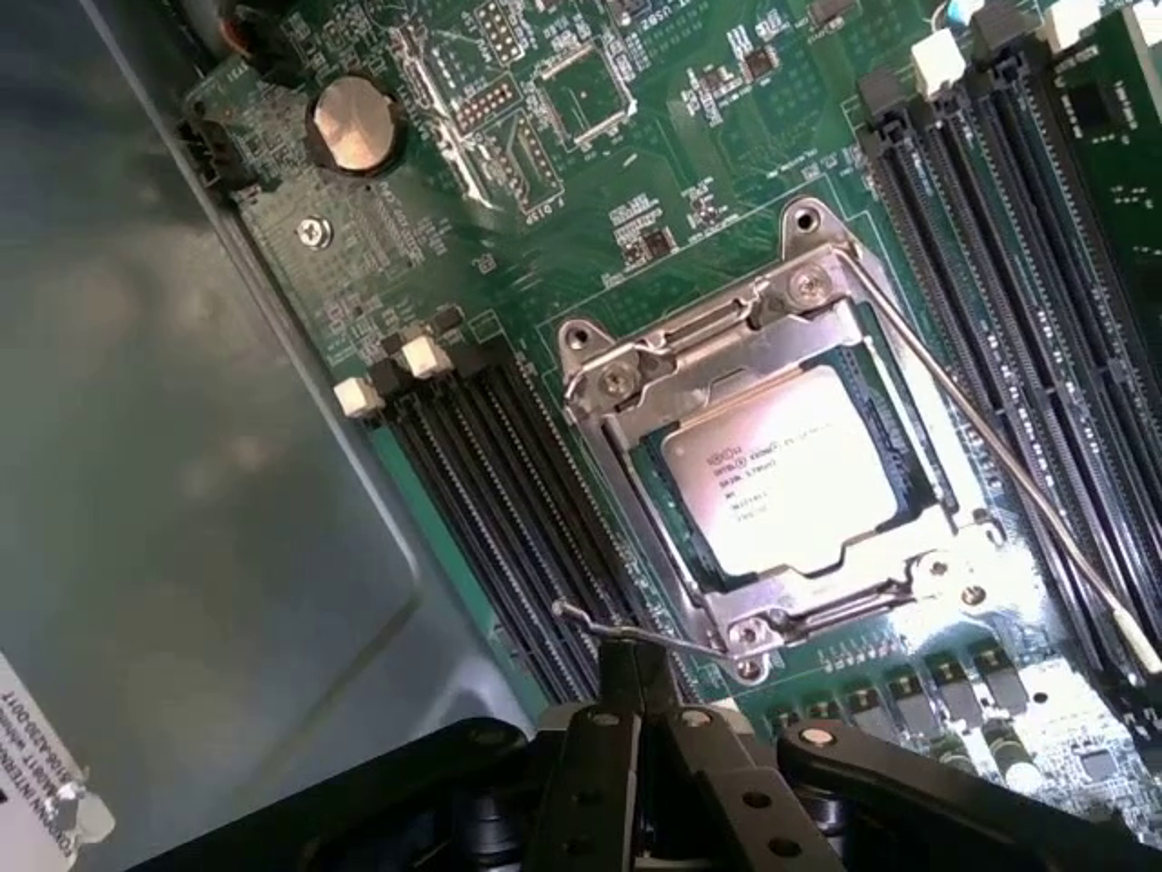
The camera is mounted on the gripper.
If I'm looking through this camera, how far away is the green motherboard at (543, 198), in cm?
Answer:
16.3 cm.
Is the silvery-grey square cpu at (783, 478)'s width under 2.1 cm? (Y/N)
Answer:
N.
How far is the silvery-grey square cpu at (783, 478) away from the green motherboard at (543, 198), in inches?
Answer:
3.3 in.
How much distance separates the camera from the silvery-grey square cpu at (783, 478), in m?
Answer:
0.162 m.
